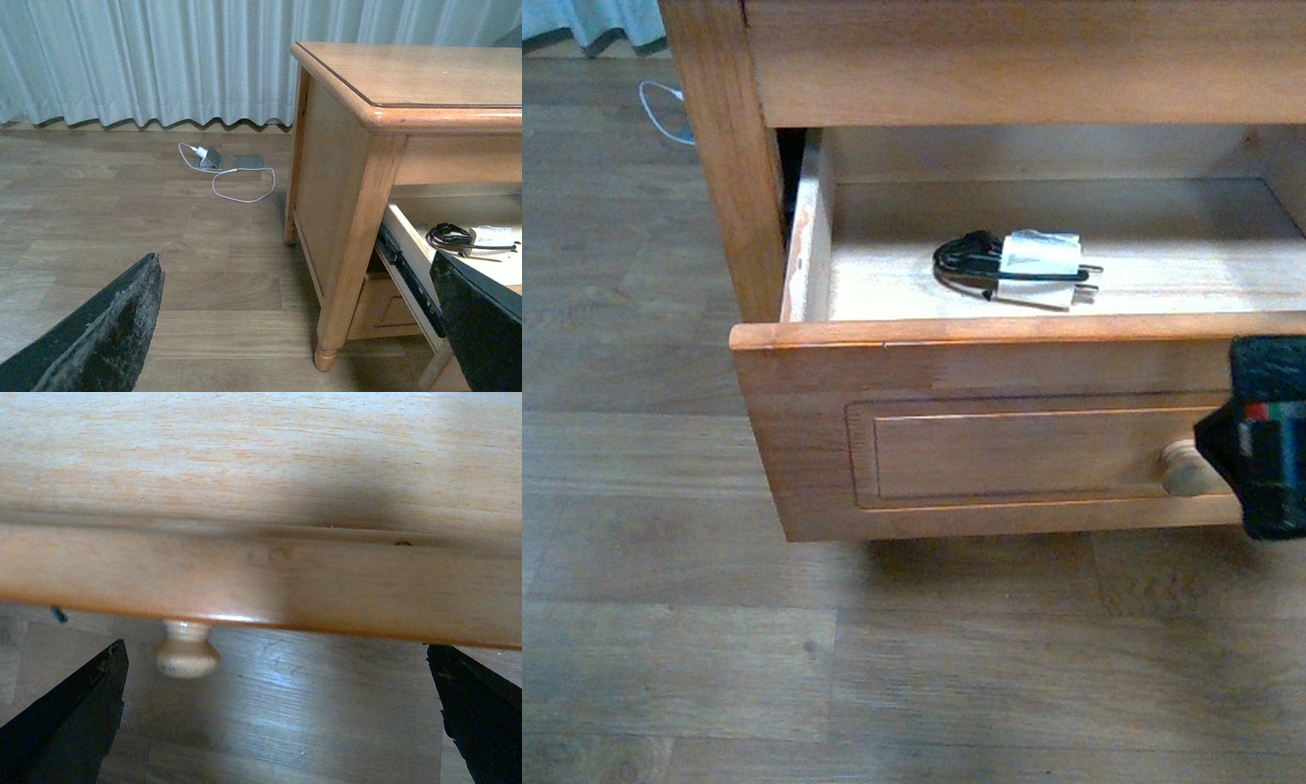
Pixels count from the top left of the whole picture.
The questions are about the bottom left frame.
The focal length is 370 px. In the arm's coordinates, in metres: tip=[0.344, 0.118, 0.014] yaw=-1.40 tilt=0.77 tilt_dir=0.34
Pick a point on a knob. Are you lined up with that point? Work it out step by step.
Knob: pixel (187, 648)
Going straight down, the gripper lands at: (271, 648)
Offset right in the image ≈ -0.026 m
Offset up in the image ≈ -0.001 m
Image right, in the arm's axes = (cos(yaw), sin(yaw)) = (cos(-1.40), sin(-1.40)) = (0.170, -0.985)
Image up, in the arm's axes = (-sin(yaw), cos(yaw)) = (0.985, 0.170)
Move = offset right × image right + offset up × image up = -0.026 × (0.170, -0.985) + (-0.001) × (0.985, 0.170) = (-0.005, 0.025) m
New position = tip + move = (0.344, 0.118) + (-0.005, 0.025) = (0.339, 0.143) m
Length of the move = √((-0.005)² + 0.025²) = 0.025 m
Lined up (within 0.02 m)? 0.025 ≥ 0.02, so no
